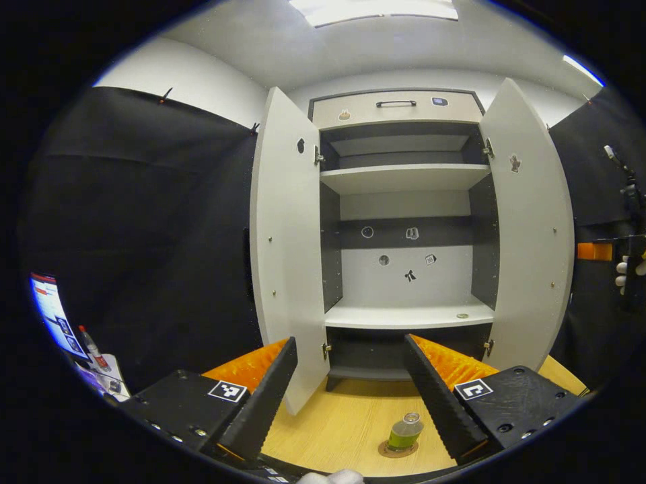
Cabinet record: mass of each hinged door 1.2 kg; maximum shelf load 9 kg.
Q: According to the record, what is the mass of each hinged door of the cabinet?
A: The mass of each hinged door is 1.2 kg.
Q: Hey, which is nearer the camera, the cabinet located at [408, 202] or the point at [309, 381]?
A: the point at [309, 381]
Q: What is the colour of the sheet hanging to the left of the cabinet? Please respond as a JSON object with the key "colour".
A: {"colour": "black"}
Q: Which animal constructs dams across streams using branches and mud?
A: The beaver
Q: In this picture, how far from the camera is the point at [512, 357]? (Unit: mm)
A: 247 mm
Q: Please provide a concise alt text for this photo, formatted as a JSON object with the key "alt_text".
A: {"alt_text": "Wide-angle view past two gripper fingers towards an open piece of furniture with shelves, with dark sheets hanging on either side."}
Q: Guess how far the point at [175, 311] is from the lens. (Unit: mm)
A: 731 mm
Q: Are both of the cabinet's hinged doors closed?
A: No, both of the hinged doors are open.
